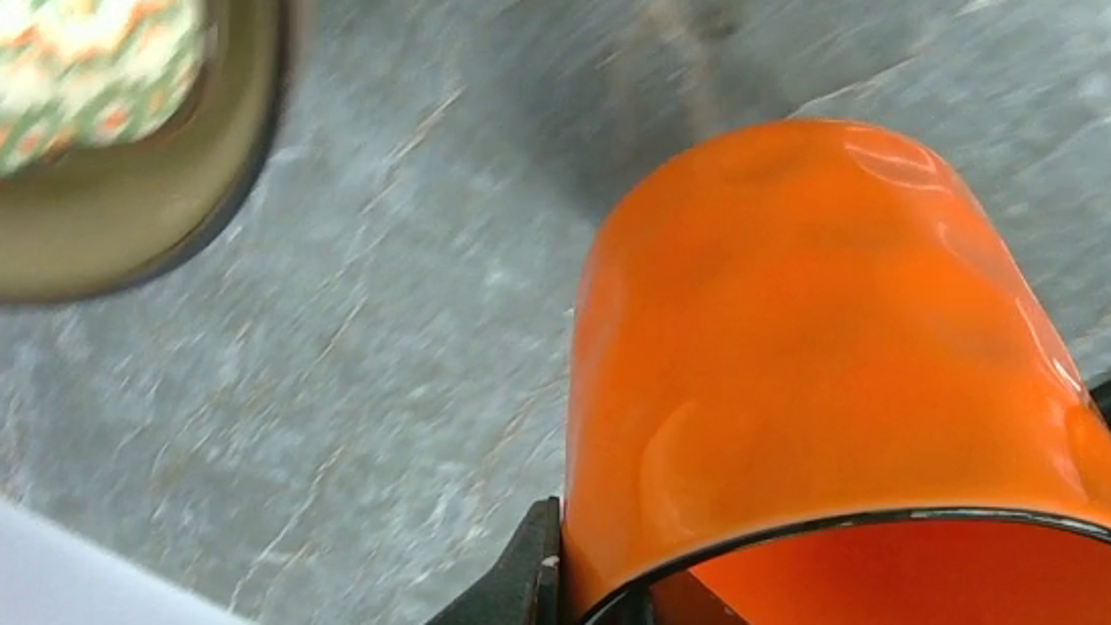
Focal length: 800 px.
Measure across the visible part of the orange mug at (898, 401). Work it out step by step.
Actual size ≈ 7.3 cm
Edge pixels: (569, 431), (1084, 385)
Apparent size = √((1084 - 569)² + (431 - 385)²) = 517 px
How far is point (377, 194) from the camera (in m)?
0.20
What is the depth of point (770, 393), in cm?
9.6
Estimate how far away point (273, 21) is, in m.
0.12
